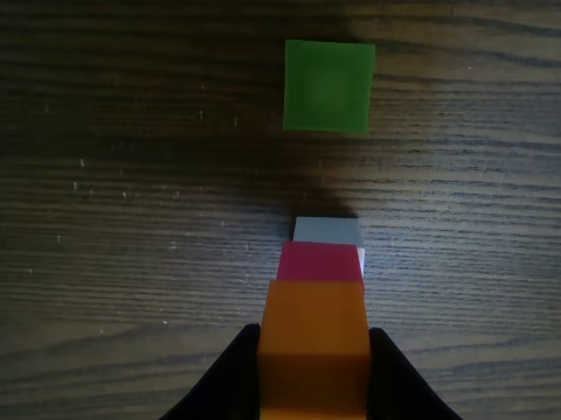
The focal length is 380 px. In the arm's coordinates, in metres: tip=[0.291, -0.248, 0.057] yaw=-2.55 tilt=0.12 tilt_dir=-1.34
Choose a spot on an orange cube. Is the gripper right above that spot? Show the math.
Orange cube: at (314, 348)
Going straight down, the gripper lands at: (309, 350)
Offset right in the image ≈ 0.001 m
Offset up in the image ≈ 0.011 m
Image right, in the arm's axes = (cos(yaw), sin(yaw)) = (cos(-2.55), sin(-2.55)) = (-0.830, -0.558)
Image up, in the arm's axes = (-sin(yaw), cos(yaw)) = (0.558, -0.830)
Move = offset right × image right + offset up × image up = 0.001 × (-0.830, -0.558) + 0.011 × (0.558, -0.830) = (0.005, -0.010) m
New position = tip + move = (0.291, -0.248) + (0.005, -0.010) = (0.296, -0.258) m
Distance to move = √(0.005² + (-0.010)²) = 0.011 m
Lined up (within 0.02 m)? 0.011 < 0.02, so yes
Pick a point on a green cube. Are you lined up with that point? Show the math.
Green cube: at (329, 65)
Going straight down, the gripper lands at: (309, 350)
Offset right in the image ≈ 0.005 m
Offset up in the image ≈ 0.069 m
Image right, in the arm's axes = (cos(yaw), sin(yaw)) = (cos(-2.55), sin(-2.55)) = (-0.830, -0.558)
Image up, in the arm's axes = (-sin(yaw), cos(yaw)) = (0.558, -0.830)
Move = offset right × image right + offset up × image up = 0.005 × (-0.830, -0.558) + 0.069 × (0.558, -0.830) = (0.034, -0.060) m
New position = tip + move = (0.291, -0.248) + (0.034, -0.060) = (0.325, -0.308) m
Distance to move = √(0.034² + (-0.060)²) = 0.069 m
Lined up (within 0.02 m)? 0.069 ≥ 0.02, so no
